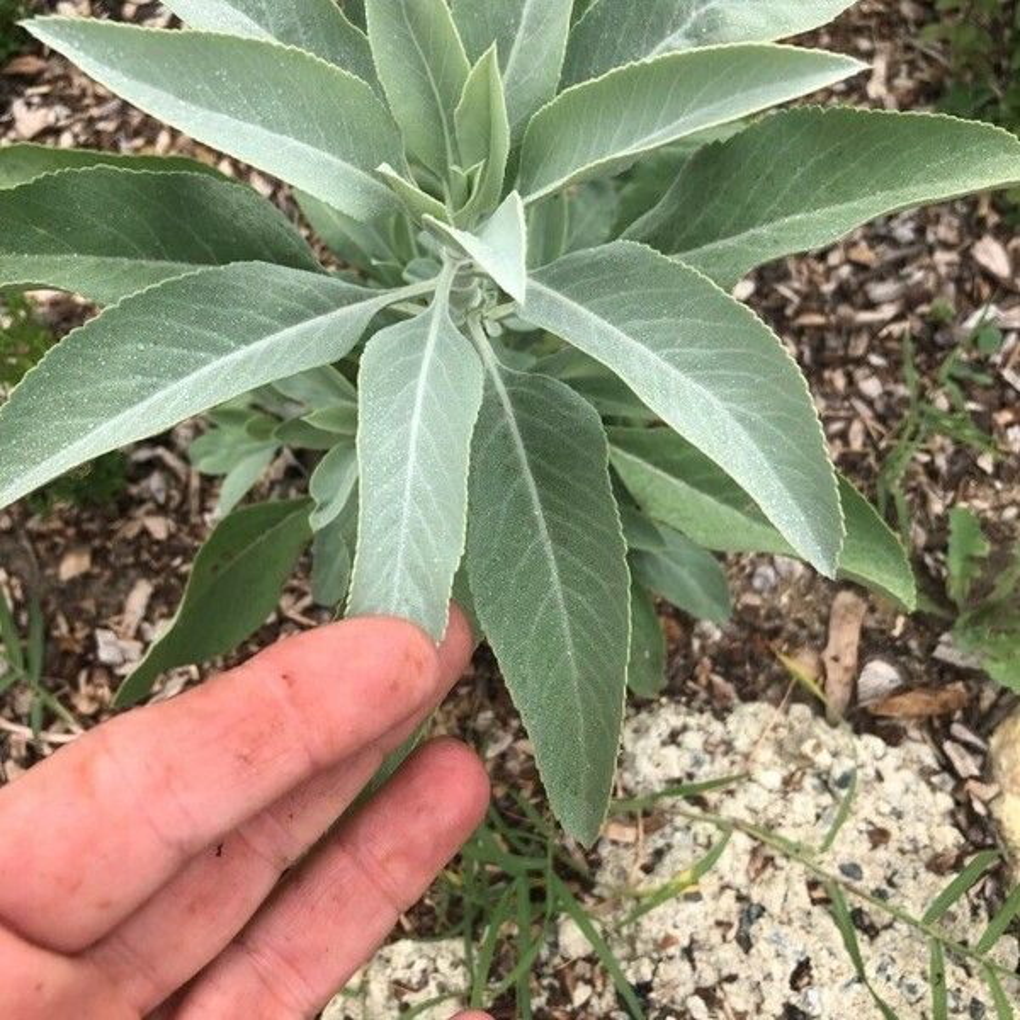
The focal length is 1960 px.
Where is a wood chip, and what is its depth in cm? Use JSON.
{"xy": [842, 653], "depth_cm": 53.1}
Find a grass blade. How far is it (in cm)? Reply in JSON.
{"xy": [854, 944], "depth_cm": 47.6}
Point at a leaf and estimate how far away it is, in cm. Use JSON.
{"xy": [553, 583], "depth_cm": 40.0}
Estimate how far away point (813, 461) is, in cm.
35.2
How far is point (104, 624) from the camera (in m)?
0.536
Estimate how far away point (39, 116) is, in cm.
56.7
